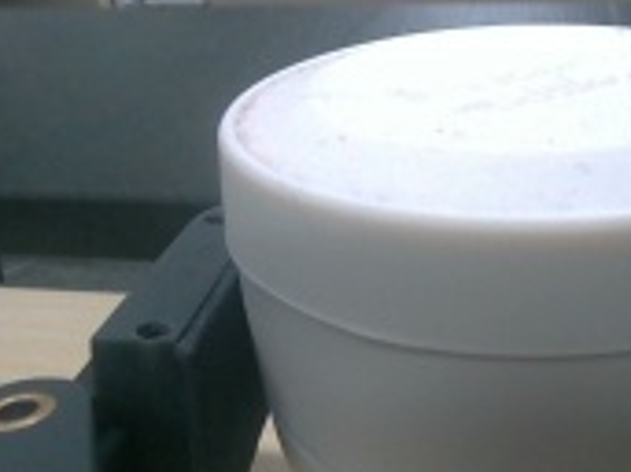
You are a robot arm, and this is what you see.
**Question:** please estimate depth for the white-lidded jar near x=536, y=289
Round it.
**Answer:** approximately 5 centimeters

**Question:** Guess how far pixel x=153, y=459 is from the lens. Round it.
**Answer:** approximately 7 centimeters

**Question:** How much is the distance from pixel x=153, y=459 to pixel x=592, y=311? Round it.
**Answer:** approximately 4 centimeters

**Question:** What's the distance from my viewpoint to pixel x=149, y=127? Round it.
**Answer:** approximately 23 centimeters

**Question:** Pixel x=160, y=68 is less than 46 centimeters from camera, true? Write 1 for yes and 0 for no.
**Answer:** 1

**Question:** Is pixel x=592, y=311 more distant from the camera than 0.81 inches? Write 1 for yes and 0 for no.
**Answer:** 1

